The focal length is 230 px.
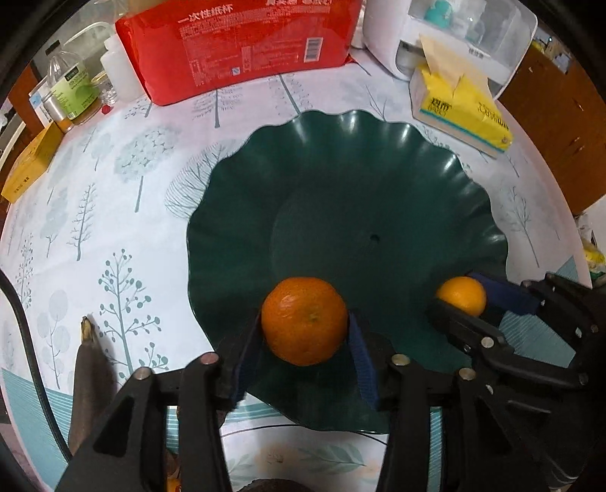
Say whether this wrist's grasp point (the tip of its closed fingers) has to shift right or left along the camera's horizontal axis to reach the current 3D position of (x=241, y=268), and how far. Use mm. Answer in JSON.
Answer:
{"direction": "left", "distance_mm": 37}

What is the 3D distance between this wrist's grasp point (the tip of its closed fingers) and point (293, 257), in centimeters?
4.0

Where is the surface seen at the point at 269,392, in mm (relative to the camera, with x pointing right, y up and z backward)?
(-17, -73, -109)

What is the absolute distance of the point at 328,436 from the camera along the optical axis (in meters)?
0.118

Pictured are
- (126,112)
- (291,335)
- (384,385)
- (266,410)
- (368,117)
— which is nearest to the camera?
(384,385)

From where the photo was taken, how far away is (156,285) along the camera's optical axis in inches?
5.69

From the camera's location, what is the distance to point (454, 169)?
0.162m

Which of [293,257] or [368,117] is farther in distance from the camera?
[368,117]

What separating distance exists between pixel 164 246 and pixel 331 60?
1.009 ft

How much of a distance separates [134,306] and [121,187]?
12.2cm

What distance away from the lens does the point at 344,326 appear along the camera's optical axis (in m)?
0.107

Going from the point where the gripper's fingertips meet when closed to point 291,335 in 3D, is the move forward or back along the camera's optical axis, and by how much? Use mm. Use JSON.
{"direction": "back", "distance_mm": 32}

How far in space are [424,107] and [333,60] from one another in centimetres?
14.5

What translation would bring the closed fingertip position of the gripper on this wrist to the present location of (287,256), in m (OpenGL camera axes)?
(-0.009, 0.035, -0.020)

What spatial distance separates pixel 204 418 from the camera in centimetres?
4.8

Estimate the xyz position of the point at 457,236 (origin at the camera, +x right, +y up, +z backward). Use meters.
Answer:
(0.125, 0.016, -0.157)

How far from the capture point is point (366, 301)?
14.3cm

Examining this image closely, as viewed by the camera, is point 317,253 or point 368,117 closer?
point 317,253

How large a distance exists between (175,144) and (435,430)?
342 mm

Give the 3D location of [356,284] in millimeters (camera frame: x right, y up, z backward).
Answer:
(35, -18, -146)

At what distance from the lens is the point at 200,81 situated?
7.79 inches

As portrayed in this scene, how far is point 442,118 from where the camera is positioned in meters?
0.196

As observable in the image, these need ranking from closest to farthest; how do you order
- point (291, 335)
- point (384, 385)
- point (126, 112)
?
point (384, 385) → point (291, 335) → point (126, 112)

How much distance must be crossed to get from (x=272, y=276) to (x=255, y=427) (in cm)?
10.1

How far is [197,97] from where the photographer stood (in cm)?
21.6

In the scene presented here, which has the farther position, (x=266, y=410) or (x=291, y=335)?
(x=266, y=410)

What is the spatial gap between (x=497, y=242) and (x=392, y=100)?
20.7 cm
